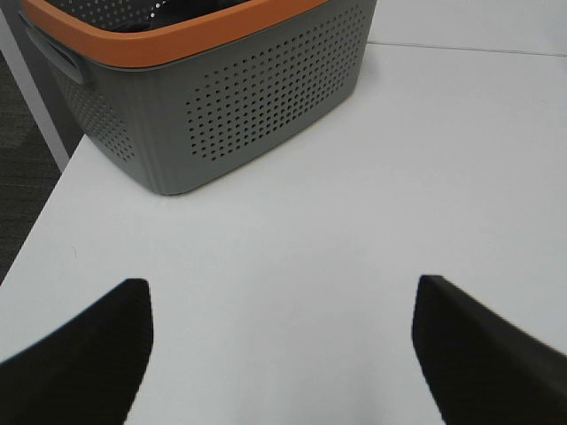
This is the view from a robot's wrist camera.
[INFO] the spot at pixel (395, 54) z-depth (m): 0.686
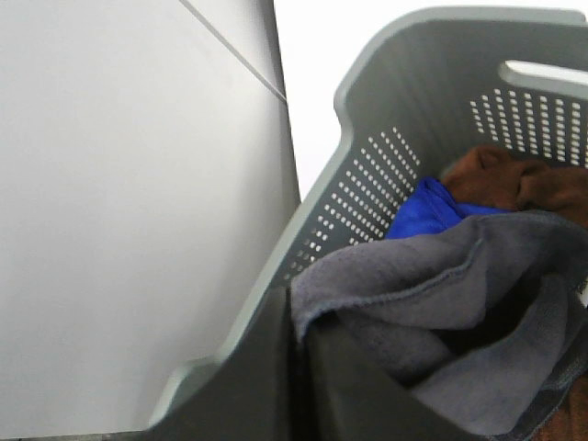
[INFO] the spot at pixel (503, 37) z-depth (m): 0.277
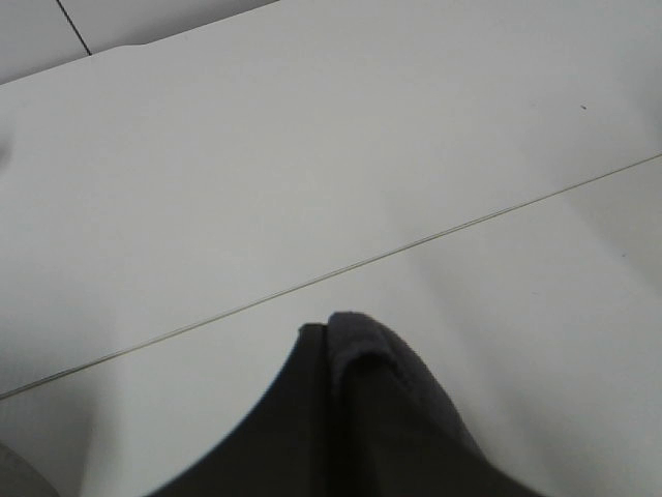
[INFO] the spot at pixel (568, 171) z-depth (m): 0.520
